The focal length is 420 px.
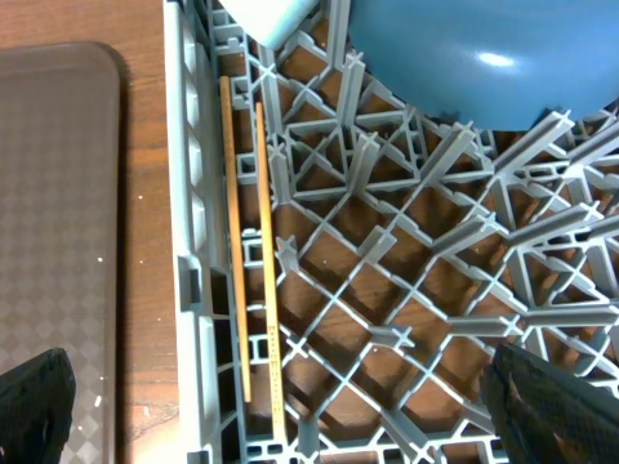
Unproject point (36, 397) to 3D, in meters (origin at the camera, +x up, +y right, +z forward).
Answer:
(-0.031, -0.051, 0.073)

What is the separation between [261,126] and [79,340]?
0.210 meters

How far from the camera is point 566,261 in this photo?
306 mm

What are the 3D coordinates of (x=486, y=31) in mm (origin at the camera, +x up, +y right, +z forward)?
(111, 98, 240)

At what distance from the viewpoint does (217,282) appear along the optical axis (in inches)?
10.86

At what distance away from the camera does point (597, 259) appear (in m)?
0.301

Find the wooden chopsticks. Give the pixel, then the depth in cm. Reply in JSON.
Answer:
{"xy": [268, 258], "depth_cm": 29.5}

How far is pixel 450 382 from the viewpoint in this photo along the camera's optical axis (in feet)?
0.966

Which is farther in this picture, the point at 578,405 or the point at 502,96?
the point at 502,96

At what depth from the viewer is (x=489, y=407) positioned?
9.8 centimetres

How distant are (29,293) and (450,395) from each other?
31.7 cm

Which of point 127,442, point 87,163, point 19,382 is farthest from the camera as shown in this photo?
point 87,163

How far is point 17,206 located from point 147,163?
0.112 metres

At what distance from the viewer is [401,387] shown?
0.293 metres

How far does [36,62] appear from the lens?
1.135 feet

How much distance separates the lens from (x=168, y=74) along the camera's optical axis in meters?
0.237

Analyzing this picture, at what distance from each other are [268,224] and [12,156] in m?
0.230

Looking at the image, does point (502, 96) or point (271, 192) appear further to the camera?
point (271, 192)
